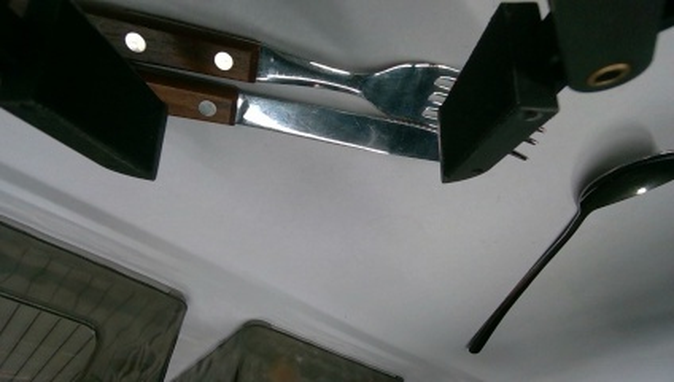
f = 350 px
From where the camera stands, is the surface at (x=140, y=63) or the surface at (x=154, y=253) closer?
That would be the surface at (x=140, y=63).
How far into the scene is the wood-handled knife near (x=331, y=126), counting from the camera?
Estimated at 13.6 centimeters.
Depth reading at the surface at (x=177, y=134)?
The surface at (x=177, y=134) sits about 13.7 centimeters away.
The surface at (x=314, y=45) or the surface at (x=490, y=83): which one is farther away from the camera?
The surface at (x=314, y=45), it's more distant.
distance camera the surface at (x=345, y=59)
12.4 centimeters from the camera.
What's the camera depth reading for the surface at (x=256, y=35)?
The depth is 11.7 centimeters.
